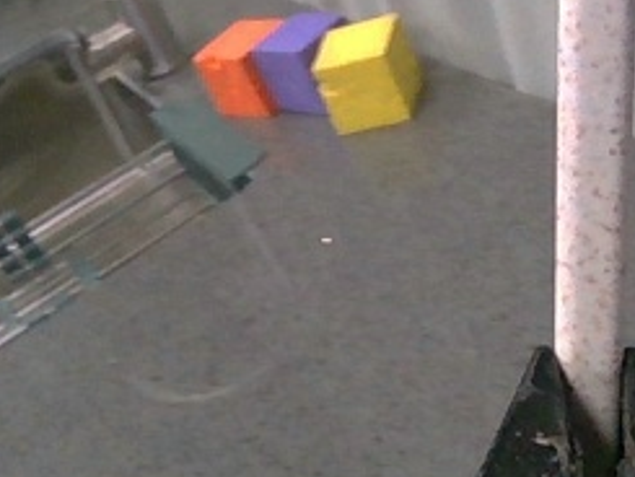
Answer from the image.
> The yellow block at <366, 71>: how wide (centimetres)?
7.9
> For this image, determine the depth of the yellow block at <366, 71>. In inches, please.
30.0
